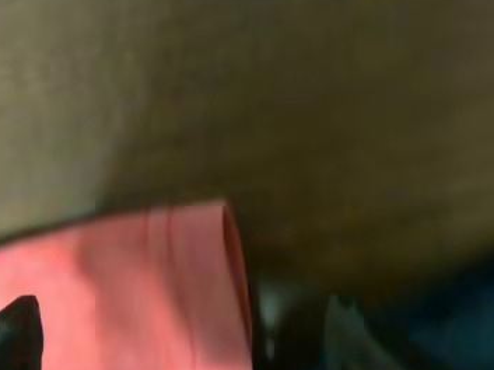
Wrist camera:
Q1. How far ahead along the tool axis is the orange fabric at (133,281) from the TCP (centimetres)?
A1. Approx. 1.8cm.

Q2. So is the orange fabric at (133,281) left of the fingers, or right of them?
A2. Left.

